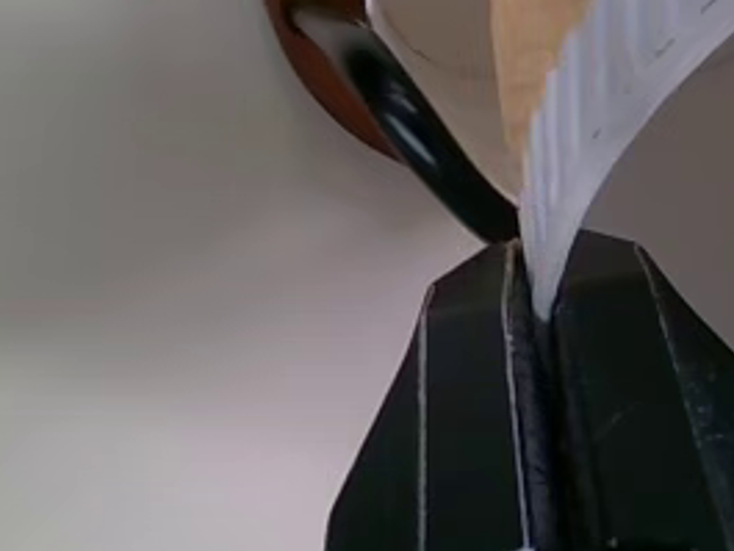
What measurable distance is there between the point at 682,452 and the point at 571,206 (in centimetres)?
2.1

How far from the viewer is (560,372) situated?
74 mm

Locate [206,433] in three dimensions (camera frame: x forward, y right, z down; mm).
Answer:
(255, -36, 36)

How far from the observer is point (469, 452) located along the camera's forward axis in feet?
0.226

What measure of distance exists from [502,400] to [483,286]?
16mm

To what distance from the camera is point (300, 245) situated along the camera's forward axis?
0.810ft

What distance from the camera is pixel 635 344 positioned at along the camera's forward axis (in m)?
0.073

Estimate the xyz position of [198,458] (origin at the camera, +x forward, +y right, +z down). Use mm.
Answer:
(256, -38, 42)

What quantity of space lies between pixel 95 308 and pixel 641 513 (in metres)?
0.195

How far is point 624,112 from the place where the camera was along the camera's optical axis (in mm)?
75

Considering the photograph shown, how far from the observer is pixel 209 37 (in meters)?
0.231

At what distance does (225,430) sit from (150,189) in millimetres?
58

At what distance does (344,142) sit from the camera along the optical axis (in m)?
0.241

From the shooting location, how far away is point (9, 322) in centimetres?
24.0

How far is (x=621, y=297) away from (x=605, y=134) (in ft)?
0.039

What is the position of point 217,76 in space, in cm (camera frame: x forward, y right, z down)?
(23.3, -3.1, -4.3)

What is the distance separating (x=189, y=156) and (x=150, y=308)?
0.035 metres

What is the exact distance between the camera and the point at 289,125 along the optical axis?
239mm
